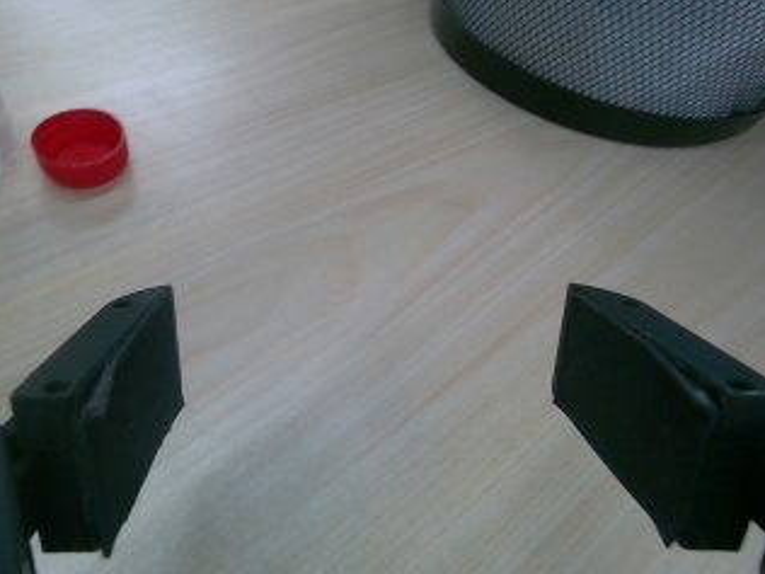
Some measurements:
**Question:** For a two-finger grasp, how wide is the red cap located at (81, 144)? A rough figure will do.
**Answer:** 3cm

